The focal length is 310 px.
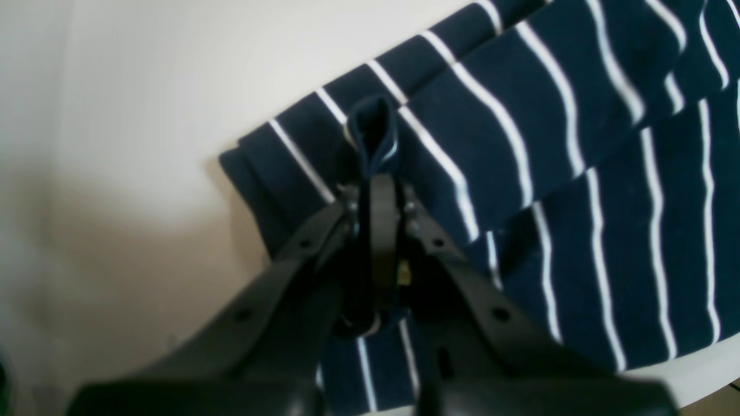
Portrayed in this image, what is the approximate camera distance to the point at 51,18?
0.162 m

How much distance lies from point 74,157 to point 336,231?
0.591 ft

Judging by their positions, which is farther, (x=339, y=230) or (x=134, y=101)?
(x=134, y=101)

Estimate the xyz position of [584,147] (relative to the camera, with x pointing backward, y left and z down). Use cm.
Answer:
(-14.5, -9.7, -3.0)

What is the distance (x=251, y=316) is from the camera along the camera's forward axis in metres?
0.062

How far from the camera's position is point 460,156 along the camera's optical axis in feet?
0.432

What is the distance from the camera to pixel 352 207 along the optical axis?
0.340 feet

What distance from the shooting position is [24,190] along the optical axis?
0.603ft

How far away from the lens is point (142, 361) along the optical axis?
0.638 ft

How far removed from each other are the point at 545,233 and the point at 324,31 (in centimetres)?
14.4

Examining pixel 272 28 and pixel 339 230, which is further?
pixel 272 28

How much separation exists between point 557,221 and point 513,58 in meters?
0.082

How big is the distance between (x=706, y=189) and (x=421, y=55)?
0.157 meters

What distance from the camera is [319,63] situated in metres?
0.147

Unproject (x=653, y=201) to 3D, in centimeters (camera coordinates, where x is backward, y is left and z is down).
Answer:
(-15.8, -14.1, -0.5)

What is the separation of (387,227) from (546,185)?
3.59 inches

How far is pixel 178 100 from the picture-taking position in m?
0.159

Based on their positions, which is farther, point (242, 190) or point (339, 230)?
point (242, 190)

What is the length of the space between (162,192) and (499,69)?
7.06 inches

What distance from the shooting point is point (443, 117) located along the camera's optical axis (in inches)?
5.18

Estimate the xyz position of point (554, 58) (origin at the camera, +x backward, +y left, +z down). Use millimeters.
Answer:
(-134, -76, -66)
